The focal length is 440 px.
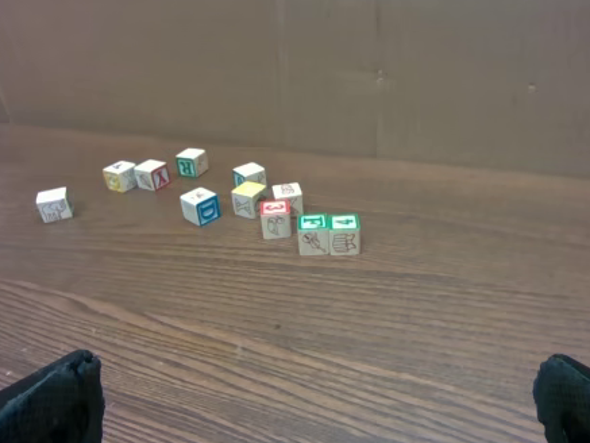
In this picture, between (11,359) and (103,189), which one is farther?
(103,189)

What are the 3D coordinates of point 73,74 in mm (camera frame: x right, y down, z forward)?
(-396, -263, 811)

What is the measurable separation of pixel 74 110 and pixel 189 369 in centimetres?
70.1

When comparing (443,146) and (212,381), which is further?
(443,146)

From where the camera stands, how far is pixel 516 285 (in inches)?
14.63

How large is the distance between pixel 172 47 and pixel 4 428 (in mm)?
710

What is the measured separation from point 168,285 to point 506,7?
0.477m

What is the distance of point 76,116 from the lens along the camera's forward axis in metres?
0.861

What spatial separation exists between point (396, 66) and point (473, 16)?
109mm

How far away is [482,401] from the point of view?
0.916ft

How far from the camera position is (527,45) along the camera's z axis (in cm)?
48.9

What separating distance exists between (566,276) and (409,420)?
0.212 metres

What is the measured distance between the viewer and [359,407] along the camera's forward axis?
11.29 inches

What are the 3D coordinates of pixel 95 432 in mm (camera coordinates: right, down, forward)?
(-40, 43, 92)

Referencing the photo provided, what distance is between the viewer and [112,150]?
2.418 feet

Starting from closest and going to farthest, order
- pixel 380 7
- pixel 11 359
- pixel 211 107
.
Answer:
pixel 11 359
pixel 380 7
pixel 211 107

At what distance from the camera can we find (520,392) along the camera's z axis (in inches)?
11.09

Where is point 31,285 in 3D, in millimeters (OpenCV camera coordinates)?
(-249, 61, 434)

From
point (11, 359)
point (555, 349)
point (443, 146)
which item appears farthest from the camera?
point (443, 146)

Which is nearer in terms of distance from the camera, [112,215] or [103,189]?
[112,215]

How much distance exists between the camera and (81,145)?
774 mm

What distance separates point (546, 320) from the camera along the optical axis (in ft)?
1.091
